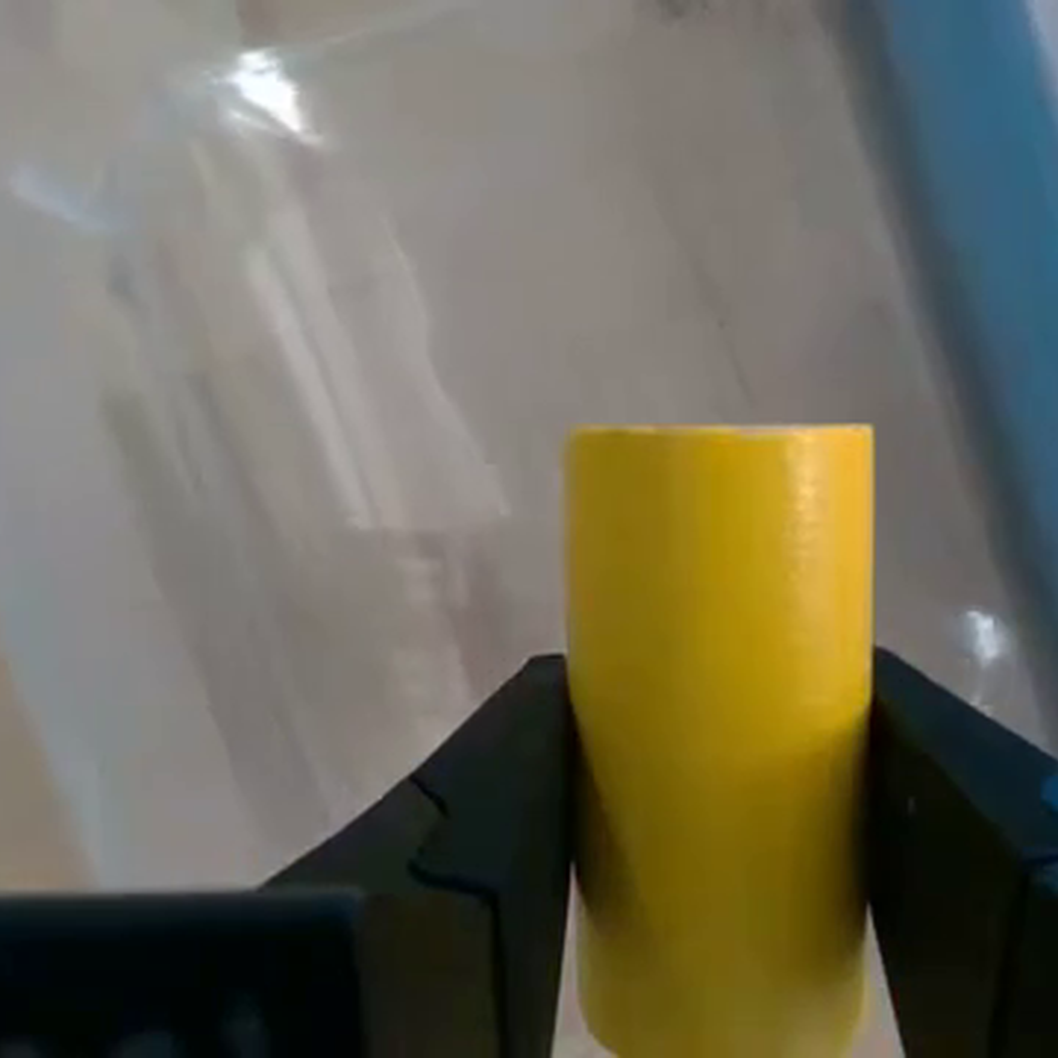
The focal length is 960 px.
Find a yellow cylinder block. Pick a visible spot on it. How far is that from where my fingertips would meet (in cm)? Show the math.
Where the fingertips would meet: at (706, 694), depth ≈ 10.9 cm
Yellow cylinder block: at (721, 721), depth ≈ 8.4 cm
Forward = object depth - fingertip depth = 8.4 - 10.9 = -2.5 cm
Right of the fingertips ≈ -0.1 cm
Down from the fingertips ≈ -0.2 cm
Distance = √(forward² + right² + down²) = √((-2.5)² + (-0.1)² + (-0.2)²) = 2.5 cm
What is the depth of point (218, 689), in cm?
16.4
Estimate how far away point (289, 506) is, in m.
0.16
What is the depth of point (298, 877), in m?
0.06
